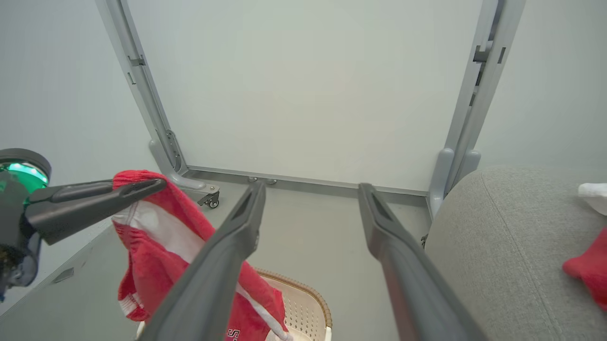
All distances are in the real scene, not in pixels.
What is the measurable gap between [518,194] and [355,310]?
38.6cm

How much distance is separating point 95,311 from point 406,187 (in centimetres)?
90.3

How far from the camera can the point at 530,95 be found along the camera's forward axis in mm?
522

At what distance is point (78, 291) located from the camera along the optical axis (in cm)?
58.1

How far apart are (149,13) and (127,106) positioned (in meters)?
0.28

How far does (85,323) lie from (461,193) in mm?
851

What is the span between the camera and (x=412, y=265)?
0.07 m

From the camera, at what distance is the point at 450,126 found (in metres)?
0.61

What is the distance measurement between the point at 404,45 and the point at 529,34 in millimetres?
253

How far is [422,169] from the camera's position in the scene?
27.32 inches

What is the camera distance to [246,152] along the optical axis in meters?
0.84

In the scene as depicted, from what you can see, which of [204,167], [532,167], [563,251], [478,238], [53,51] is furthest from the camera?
[204,167]

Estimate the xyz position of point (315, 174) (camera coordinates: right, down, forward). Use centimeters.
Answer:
(4.0, 2.0, 80.7)

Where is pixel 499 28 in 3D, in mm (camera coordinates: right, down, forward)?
(422, -305, 482)

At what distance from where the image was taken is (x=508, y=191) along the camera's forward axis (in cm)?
32.6

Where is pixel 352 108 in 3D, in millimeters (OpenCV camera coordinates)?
(136, -171, 654)

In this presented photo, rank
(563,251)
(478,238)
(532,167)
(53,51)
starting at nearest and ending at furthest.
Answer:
(563,251) < (478,238) < (532,167) < (53,51)

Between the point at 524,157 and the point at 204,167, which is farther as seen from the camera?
the point at 204,167

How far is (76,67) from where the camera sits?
21.24 inches

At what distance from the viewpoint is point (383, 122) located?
65.2 centimetres

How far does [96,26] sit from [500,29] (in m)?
0.96

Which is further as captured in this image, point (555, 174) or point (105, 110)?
point (105, 110)

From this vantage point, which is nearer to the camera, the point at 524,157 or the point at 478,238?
the point at 478,238
